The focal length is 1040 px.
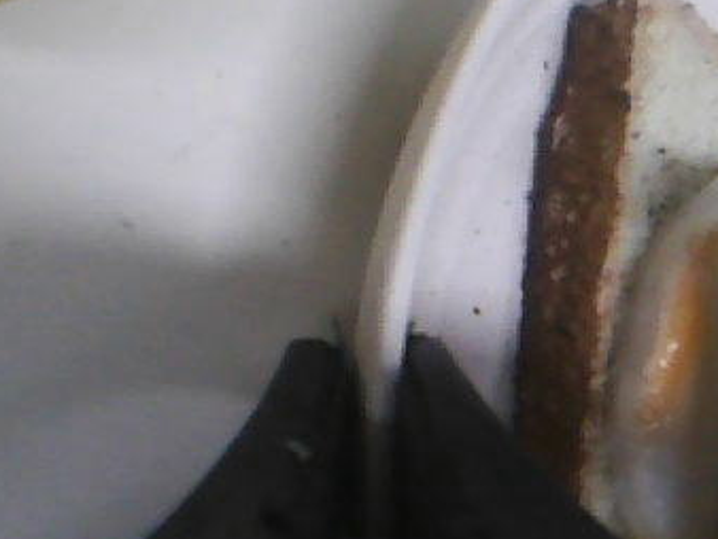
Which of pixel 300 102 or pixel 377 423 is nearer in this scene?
pixel 377 423

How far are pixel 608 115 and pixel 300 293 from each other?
0.050m

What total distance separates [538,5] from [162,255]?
0.215 feet

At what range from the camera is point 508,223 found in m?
0.152

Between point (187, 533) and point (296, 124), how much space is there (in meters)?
0.077

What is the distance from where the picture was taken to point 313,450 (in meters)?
0.095

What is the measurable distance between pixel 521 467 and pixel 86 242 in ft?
0.205

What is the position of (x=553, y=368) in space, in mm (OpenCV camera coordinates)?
(26, 13, 143)

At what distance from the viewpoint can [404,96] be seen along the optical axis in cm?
15.9

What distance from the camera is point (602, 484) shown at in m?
0.134

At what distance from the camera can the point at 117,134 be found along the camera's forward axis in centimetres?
12.8

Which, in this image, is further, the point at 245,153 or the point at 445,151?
the point at 245,153

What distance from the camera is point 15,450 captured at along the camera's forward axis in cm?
12.0

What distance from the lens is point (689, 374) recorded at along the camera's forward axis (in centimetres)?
13.3

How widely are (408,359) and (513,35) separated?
5.9 centimetres

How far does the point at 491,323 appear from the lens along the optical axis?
0.492 ft

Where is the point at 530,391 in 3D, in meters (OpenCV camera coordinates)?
(0.024, 0.017, 0.147)

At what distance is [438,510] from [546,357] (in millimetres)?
64

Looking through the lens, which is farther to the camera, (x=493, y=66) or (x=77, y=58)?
(x=493, y=66)

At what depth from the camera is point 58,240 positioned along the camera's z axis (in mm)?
124

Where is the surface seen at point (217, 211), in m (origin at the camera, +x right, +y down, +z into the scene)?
(-0.019, -0.008, 0.137)
